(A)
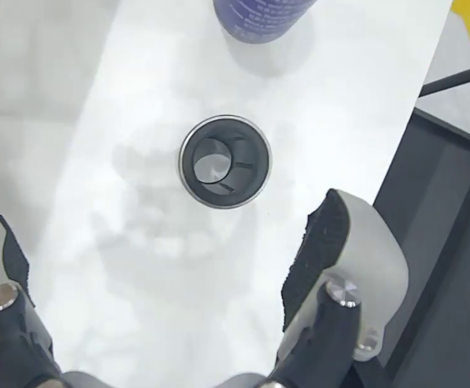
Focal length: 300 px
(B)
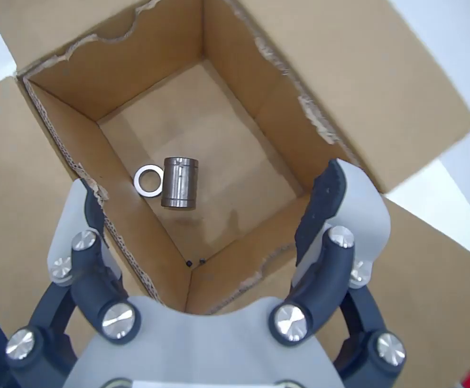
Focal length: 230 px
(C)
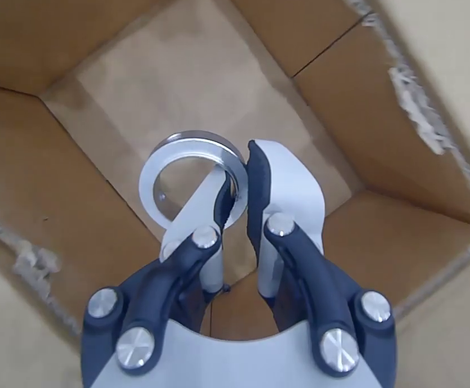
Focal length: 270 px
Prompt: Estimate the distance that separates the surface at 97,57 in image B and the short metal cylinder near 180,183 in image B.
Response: That's roughly 18.1 cm.

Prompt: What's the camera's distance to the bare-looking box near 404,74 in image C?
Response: Roughly 13.0 cm.

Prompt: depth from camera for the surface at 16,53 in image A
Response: Roughly 19.4 cm.

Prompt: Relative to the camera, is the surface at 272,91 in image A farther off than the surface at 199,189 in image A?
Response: yes

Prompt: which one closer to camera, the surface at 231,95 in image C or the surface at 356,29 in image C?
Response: That's the surface at 356,29 in image C.

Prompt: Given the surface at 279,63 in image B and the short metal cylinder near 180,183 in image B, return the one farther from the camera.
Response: The short metal cylinder near 180,183 in image B, by depth.

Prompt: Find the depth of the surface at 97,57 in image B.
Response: Its depth is about 22.6 cm.

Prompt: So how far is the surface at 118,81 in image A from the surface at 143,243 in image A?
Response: Around 12.6 cm, point to point.

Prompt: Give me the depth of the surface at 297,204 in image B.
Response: The camera is 34.9 cm from the surface at 297,204 in image B.

